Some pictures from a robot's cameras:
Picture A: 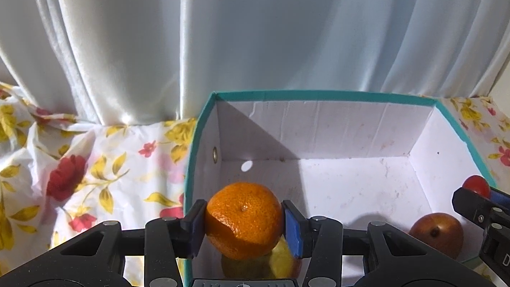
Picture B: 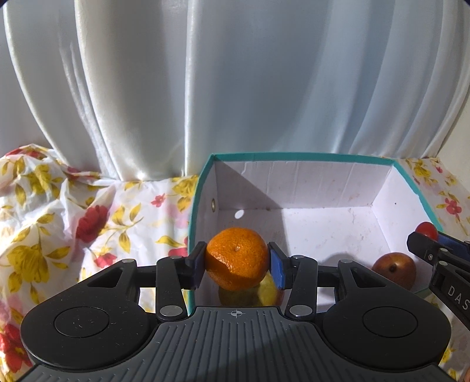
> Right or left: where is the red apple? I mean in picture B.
Right
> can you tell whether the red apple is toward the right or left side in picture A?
Right
